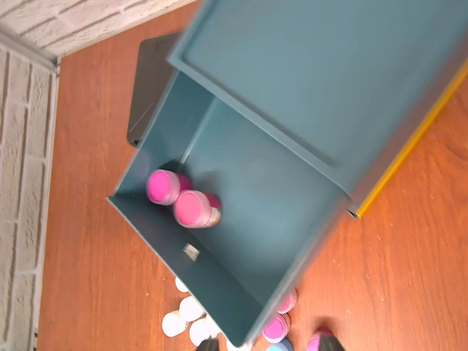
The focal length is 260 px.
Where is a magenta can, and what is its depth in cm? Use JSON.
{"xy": [196, 206], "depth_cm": 24.9}
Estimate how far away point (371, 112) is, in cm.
15.9
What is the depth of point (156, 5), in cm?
53.1
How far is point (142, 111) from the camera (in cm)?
45.1
